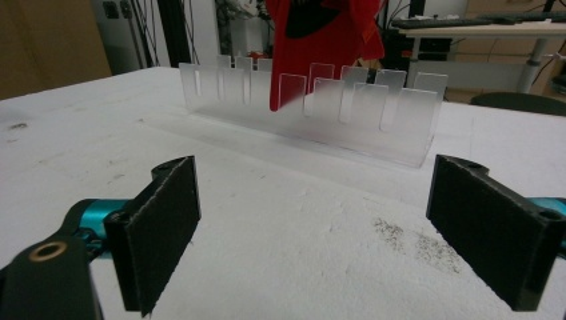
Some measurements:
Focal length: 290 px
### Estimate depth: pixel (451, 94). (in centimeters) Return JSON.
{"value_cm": 222.5}

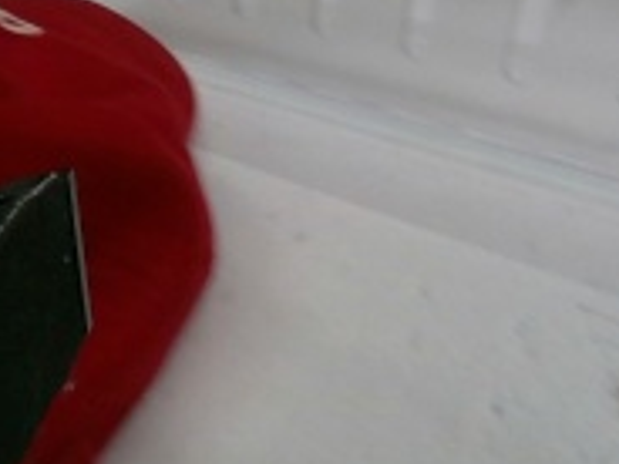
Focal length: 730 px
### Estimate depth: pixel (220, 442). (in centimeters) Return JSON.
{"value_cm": 17.4}

